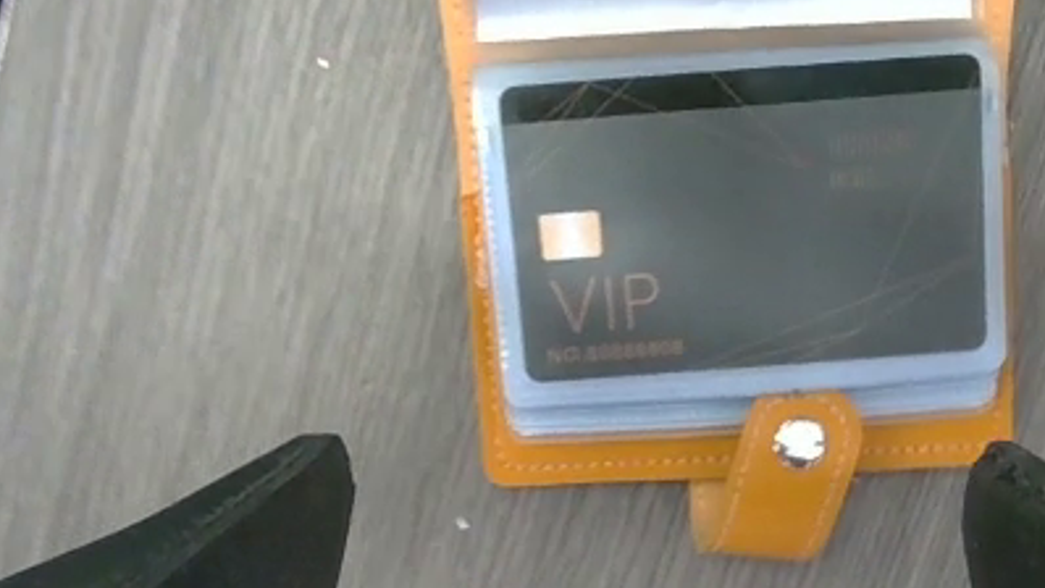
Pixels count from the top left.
### Between the dark credit card at 749,203 and the image centre, which has the smaller pixel x-coordinate, the object or the centre? Answer in JSON.
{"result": "the centre"}

### Suppose the image is mirrored so that its left and right trade places. Is the dark credit card at 749,203 then on the left or right side? Answer in JSON.
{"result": "left"}

